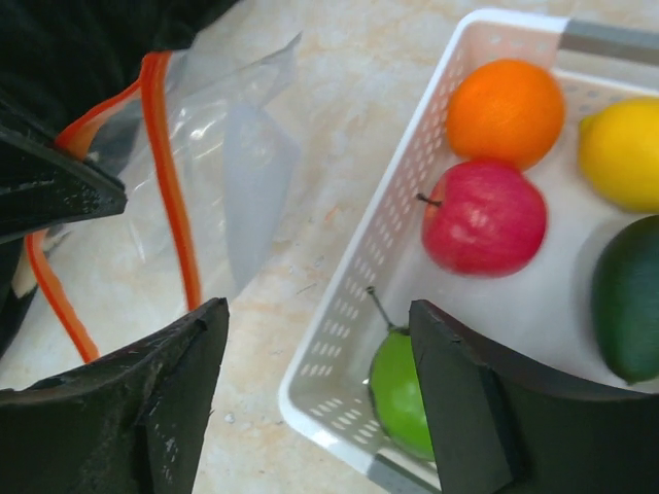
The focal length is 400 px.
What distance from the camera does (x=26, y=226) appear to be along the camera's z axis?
0.538ft

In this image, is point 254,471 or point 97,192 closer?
point 97,192

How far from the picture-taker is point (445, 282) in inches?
12.04

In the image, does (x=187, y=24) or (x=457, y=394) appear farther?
(x=187, y=24)

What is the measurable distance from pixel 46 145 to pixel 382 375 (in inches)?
7.68

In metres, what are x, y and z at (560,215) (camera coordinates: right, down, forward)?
(0.171, -0.026, 0.296)

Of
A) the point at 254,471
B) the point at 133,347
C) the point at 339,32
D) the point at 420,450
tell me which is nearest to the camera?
the point at 133,347

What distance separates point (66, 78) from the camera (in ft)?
1.208

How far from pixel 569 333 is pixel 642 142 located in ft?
0.422

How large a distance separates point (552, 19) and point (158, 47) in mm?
363

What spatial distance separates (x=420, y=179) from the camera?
30.9 cm

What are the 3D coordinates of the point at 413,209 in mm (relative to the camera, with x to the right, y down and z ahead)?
(67, -33, 323)

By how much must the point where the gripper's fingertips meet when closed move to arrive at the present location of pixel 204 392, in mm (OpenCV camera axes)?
(-34, 23, -28)

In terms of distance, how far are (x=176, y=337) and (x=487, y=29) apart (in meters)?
0.283

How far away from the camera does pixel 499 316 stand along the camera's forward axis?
289 mm

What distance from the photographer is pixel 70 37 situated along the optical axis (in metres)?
0.354

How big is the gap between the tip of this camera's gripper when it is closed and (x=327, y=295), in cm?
9.2

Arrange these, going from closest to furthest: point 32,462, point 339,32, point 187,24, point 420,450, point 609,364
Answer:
1. point 32,462
2. point 420,450
3. point 609,364
4. point 339,32
5. point 187,24

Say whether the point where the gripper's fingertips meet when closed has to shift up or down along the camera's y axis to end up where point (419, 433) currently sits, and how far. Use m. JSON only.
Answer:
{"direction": "down", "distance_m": 0.079}

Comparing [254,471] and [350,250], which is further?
[254,471]

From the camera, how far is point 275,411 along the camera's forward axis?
31.6 cm

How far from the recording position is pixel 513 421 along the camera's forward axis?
0.230 feet

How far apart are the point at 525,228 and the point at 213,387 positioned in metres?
0.194

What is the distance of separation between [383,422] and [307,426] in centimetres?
4.4

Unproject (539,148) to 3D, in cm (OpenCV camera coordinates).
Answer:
(13.6, -6.6, 26.0)

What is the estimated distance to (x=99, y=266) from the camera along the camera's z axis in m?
0.401

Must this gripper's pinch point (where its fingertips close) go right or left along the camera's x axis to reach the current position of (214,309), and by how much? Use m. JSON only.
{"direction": "left", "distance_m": 0.034}
